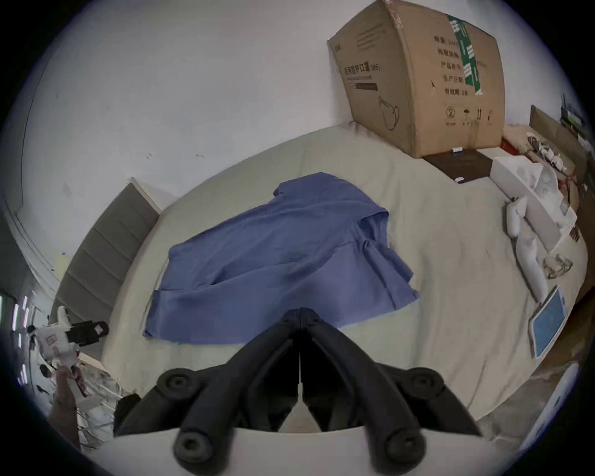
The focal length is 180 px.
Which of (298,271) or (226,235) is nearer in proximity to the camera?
(298,271)

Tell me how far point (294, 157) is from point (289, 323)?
0.704 meters

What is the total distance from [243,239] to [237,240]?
0.067ft

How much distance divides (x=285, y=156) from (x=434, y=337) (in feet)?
2.572

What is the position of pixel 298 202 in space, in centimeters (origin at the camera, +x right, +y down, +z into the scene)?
(0.3, -8.9, 43.3)

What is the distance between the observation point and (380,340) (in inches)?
7.63

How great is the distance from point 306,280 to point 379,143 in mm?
565

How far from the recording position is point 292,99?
743 millimetres

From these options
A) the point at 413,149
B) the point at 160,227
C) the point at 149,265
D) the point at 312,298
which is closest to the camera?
the point at 312,298

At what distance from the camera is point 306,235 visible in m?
0.362

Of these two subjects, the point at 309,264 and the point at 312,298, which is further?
the point at 309,264

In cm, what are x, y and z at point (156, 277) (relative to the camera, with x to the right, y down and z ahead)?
(-52.0, 14.5, 50.5)

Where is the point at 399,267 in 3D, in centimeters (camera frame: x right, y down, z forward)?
(16.1, 4.7, 24.5)

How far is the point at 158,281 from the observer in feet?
1.579

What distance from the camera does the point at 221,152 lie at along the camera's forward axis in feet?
2.981

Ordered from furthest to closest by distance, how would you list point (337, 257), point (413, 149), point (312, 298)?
1. point (413, 149)
2. point (337, 257)
3. point (312, 298)

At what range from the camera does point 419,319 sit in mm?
188

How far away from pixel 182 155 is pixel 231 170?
1.231ft

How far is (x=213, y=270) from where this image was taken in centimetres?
40.2

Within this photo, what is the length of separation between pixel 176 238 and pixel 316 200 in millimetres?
598

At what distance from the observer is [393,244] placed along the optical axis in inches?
11.01

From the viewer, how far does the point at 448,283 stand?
19.7 centimetres

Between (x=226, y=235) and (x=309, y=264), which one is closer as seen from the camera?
(x=309, y=264)
